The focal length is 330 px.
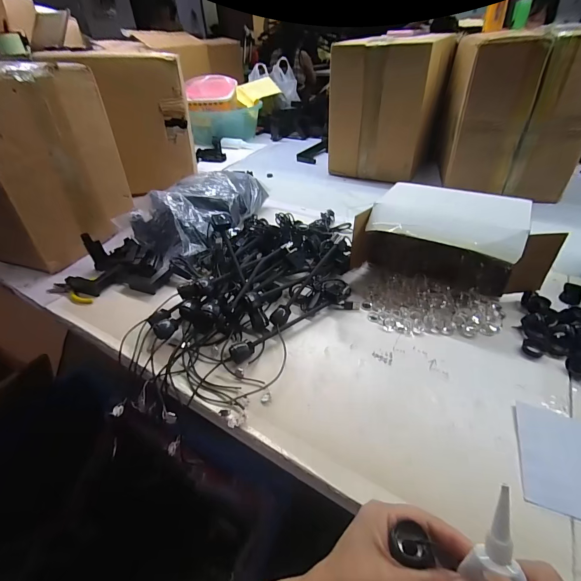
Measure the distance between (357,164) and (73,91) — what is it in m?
0.734

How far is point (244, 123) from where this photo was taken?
4.747 feet

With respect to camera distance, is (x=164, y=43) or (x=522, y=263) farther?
(x=164, y=43)

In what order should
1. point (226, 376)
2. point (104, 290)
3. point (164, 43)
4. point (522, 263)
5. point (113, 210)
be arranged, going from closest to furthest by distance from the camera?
point (226, 376), point (522, 263), point (104, 290), point (113, 210), point (164, 43)

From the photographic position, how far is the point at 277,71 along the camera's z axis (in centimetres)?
168.6

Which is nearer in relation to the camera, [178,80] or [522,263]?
[522,263]

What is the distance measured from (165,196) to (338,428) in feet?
1.992

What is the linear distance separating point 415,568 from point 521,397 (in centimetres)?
28.9

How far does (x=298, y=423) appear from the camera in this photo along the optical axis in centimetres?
40.6

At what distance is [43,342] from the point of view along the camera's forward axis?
1.022 m

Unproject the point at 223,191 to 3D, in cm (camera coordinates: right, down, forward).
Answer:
(-15.8, -23.5, 77.8)

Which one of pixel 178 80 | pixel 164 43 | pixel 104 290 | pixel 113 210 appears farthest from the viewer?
pixel 164 43

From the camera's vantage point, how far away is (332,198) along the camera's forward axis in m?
0.931

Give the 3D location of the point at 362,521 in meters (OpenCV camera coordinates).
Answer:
(0.055, 0.174, 0.247)

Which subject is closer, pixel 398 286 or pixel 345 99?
pixel 398 286

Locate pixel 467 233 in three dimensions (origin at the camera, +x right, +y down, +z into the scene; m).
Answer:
(0.326, -0.104, 0.604)

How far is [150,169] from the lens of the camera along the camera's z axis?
3.054 ft

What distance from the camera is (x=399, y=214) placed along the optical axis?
67.5cm

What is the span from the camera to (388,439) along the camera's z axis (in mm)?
383

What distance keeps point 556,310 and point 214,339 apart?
0.542m

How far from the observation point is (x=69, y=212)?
27.57 inches

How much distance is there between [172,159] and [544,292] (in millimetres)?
959

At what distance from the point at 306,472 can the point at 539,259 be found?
47.6 cm
